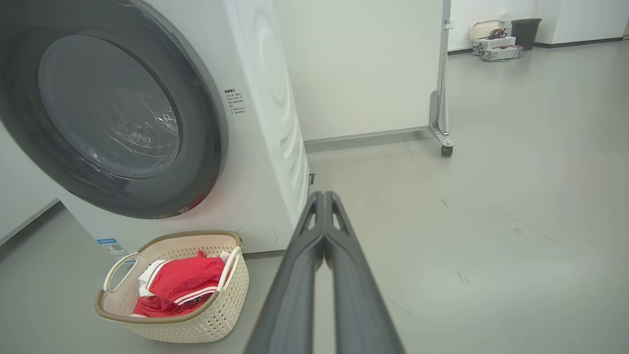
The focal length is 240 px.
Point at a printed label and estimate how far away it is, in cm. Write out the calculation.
Position in the image: (232, 95)
Edges: (232, 89), (237, 113)
Apparent span = sqrt((237 - 232)^2 + (113 - 89)^2) = 25 px
True span: about 4.4 cm
Depth = focal length * true span / apparent span = 240 * 4.4 / 25 = 42.2 cm
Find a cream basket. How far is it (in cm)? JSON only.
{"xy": [206, 325], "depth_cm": 47.9}
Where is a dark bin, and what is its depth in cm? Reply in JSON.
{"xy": [525, 27], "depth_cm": 249.5}
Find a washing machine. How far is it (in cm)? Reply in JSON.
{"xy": [149, 112], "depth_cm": 50.8}
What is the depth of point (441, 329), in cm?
48.2
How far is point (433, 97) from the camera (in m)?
1.016
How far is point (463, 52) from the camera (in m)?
3.053
